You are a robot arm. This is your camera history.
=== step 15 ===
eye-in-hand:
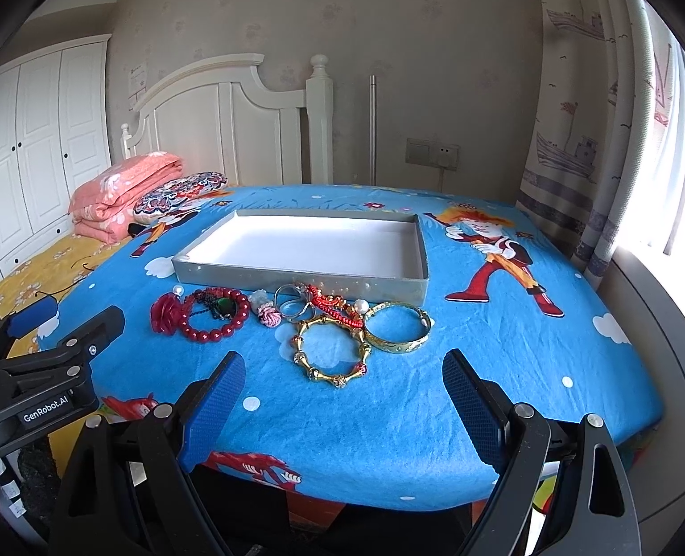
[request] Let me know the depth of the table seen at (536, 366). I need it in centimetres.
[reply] approximately 18.7 cm
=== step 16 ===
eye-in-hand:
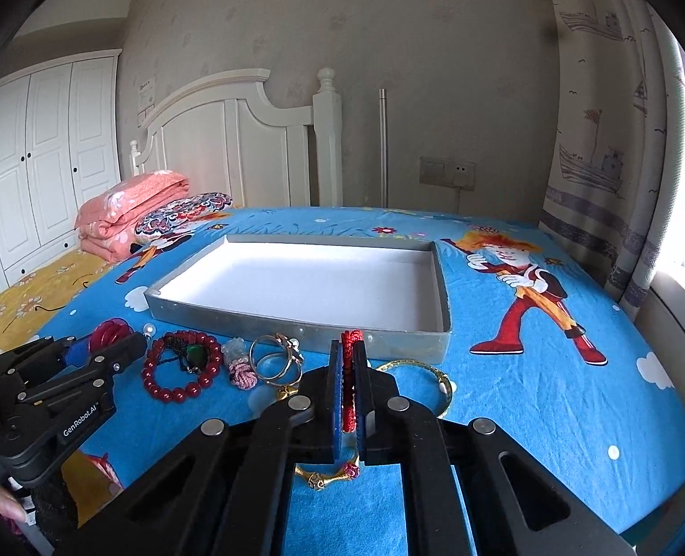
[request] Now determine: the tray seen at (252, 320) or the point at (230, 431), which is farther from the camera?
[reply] the tray seen at (252, 320)
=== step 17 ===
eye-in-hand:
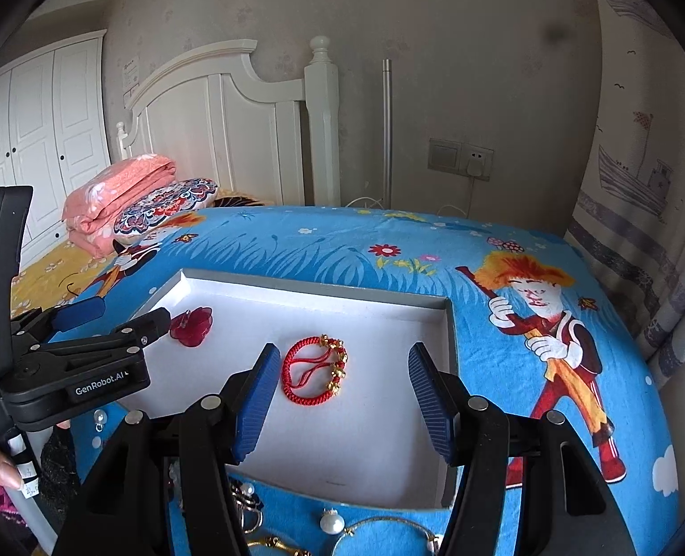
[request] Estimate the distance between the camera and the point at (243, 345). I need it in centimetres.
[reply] approximately 22.7 cm
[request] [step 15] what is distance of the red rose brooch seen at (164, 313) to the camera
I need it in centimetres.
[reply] approximately 21.5 cm
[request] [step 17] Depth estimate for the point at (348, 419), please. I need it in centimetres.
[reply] approximately 17.2 cm
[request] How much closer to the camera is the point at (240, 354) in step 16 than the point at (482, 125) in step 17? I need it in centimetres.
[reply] 36.6 cm
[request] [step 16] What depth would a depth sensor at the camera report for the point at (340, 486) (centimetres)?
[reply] approximately 11.6 cm
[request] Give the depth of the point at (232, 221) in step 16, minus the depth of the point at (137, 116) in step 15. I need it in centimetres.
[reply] -62.2 cm
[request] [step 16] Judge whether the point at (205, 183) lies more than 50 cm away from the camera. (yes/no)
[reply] yes
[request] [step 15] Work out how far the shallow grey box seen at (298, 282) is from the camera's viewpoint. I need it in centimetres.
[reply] approximately 26.4 cm
